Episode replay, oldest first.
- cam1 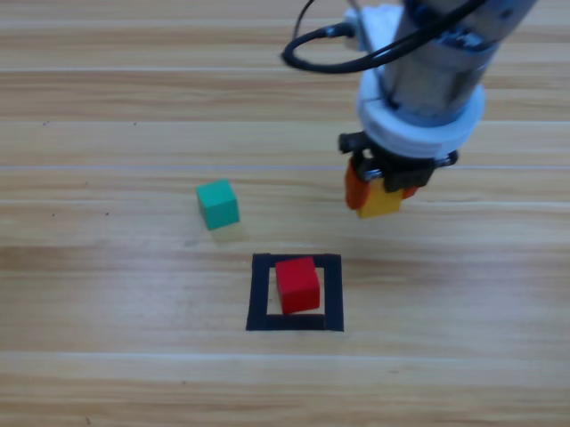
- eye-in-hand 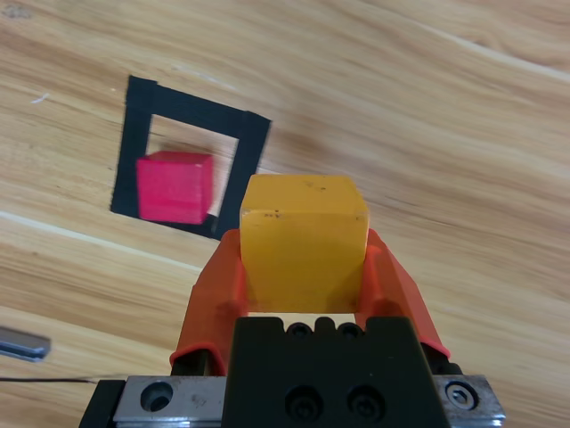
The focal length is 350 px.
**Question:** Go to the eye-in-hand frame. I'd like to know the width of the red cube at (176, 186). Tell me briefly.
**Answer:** roughly 0.053 m

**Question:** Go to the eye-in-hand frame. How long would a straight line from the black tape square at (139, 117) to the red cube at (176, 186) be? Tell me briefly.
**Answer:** The distance is about 0.067 m.

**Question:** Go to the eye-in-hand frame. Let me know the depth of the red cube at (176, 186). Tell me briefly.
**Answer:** It's roughly 0.224 m from the lens.

